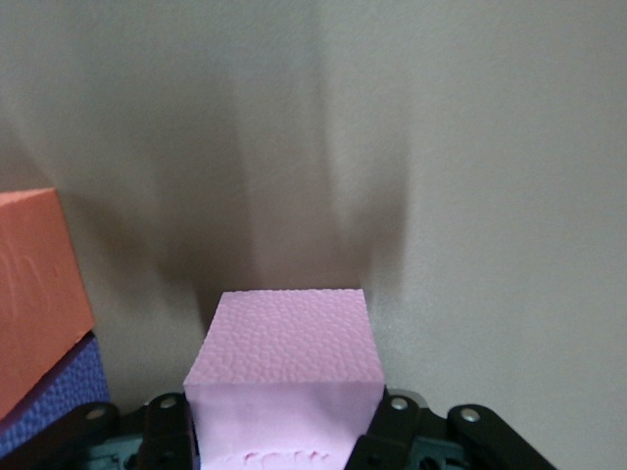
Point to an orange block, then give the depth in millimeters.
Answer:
(34, 294), 135 millimeters

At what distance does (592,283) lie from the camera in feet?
0.552

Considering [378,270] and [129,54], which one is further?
[378,270]

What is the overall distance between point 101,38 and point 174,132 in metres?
0.039

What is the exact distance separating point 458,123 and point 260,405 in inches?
4.82

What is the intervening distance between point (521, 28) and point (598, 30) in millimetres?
28

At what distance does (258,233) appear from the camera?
0.157 meters

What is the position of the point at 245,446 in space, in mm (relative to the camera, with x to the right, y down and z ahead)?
(-22, 63, 115)

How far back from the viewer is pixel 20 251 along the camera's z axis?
130 millimetres

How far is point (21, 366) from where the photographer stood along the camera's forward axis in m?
0.126

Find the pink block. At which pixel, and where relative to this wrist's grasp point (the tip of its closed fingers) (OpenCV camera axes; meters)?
(284, 376), offset (0.001, -0.022, -0.053)

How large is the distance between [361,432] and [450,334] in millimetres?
77

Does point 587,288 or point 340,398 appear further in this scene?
point 587,288

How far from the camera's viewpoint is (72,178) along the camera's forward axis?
148mm

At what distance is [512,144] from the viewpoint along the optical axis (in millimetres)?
149

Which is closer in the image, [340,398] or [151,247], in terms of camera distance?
[340,398]

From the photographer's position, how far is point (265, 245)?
0.158 meters

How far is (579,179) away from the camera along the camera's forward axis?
154 millimetres

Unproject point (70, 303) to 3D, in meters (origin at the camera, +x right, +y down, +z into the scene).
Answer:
(-0.100, 0.026, 0.152)
